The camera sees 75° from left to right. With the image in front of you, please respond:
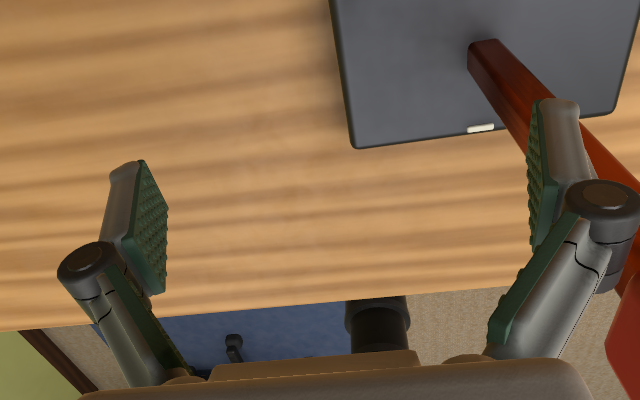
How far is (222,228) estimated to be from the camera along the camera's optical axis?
1.596 ft

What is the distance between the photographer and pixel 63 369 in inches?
79.86

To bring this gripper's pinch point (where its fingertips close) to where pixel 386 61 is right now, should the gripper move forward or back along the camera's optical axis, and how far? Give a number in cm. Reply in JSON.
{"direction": "forward", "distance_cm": 16.4}

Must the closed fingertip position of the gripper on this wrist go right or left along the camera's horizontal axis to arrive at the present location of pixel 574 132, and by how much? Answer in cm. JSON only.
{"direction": "right", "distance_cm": 6.9}

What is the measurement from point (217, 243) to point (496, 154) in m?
0.32

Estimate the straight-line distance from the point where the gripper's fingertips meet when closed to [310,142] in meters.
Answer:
0.26

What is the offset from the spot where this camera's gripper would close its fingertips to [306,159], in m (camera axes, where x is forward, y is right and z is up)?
(0.268, -0.018, 0.025)

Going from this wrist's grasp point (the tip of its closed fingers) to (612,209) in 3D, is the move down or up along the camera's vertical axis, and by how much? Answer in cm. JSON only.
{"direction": "down", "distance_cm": 1.8}

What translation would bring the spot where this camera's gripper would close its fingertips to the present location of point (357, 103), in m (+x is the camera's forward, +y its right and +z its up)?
(0.186, 0.026, 0.063)

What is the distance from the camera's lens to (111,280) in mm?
107

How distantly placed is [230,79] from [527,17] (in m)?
0.24

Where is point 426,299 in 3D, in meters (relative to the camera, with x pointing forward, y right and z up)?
(1.717, 0.435, -0.407)

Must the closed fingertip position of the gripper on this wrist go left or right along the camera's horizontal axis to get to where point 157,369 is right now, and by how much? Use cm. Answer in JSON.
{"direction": "left", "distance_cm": 3.9}

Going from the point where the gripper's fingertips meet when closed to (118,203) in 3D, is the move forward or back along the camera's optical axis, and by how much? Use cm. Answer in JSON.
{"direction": "back", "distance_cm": 2.3}

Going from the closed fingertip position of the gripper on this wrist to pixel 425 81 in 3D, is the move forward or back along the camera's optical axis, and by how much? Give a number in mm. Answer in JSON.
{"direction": "forward", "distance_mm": 173}

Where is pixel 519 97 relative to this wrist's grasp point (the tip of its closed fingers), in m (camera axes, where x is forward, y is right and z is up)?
(0.076, 0.106, 0.041)

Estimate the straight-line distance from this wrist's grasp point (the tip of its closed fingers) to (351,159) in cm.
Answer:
26.9

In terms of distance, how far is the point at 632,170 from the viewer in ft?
1.38

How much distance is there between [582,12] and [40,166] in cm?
50.9

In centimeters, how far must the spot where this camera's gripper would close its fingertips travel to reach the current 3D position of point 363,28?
18.8
